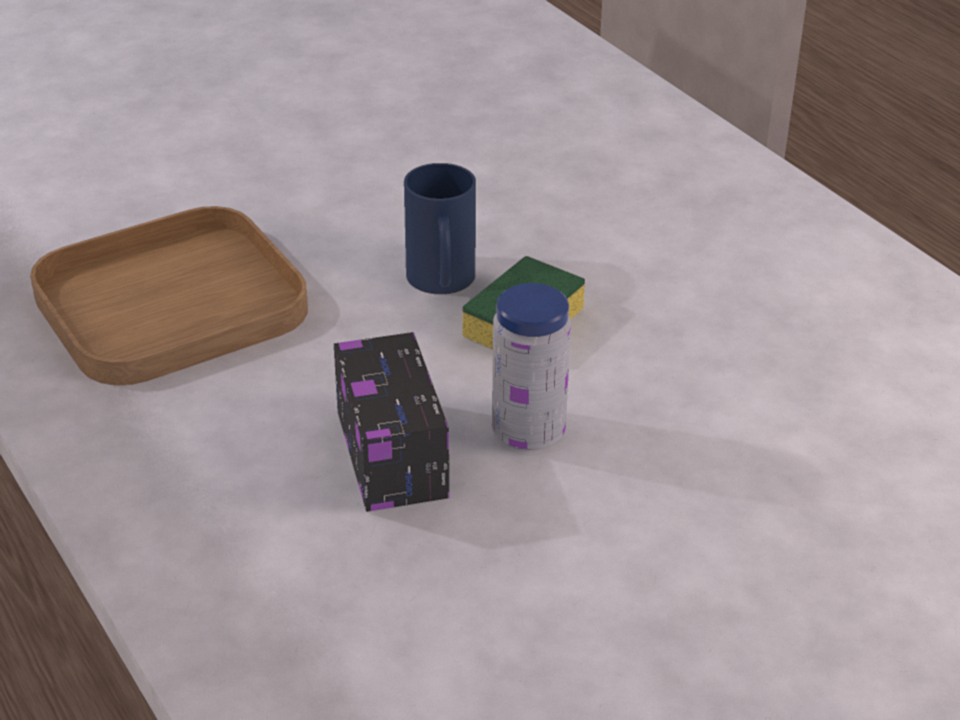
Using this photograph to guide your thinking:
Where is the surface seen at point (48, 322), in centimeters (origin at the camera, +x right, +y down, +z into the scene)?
(-40.8, -3.5, 152.8)

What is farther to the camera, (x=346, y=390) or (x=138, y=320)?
(x=138, y=320)

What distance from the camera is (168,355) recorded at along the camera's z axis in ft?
4.782

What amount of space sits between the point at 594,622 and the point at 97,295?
2.038ft

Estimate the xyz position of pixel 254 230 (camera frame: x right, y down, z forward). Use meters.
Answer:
(-0.225, -0.129, 1.616)

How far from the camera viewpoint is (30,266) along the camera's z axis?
1.604 meters

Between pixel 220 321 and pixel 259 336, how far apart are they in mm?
50

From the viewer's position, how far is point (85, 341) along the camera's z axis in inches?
59.14

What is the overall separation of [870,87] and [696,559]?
93.06 inches

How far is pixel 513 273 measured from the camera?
5.049ft

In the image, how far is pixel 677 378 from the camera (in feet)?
4.822

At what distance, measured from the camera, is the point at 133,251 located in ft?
5.320

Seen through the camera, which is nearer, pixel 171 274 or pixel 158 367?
pixel 158 367

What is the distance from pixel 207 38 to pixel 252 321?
2.108 feet

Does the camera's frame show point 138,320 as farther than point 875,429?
Yes

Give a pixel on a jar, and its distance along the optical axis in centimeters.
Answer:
(530, 366), 132.7 centimeters

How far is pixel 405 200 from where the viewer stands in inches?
60.38

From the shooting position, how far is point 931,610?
124.3 centimetres

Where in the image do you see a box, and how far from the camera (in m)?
(392,421), 1.297 m
